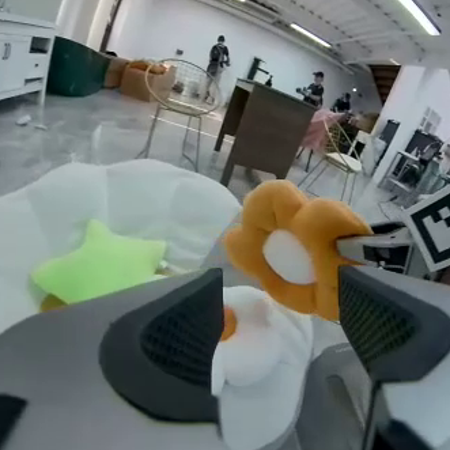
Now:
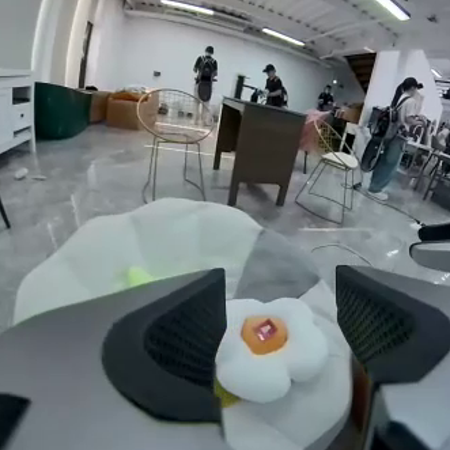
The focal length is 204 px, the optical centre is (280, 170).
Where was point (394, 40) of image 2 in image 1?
[421, 55]
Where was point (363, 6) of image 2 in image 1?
[395, 15]
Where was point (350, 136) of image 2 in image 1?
[359, 144]
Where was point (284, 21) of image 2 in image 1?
[314, 19]
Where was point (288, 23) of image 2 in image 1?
[318, 23]
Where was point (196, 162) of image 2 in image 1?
[196, 139]
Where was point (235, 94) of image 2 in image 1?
[248, 76]
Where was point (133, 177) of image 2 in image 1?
[132, 142]
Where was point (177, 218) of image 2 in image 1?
[155, 180]
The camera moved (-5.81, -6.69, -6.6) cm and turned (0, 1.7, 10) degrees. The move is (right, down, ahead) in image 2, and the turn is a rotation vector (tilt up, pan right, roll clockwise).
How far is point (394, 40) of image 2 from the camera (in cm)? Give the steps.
Match in image 1: (421, 55)
Lens distortion: too large to triangulate
Depth ≈ 353.2 cm
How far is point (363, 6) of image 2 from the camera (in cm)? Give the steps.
Match in image 1: (395, 15)
Lens distortion: too large to triangulate
Depth ≈ 285.1 cm
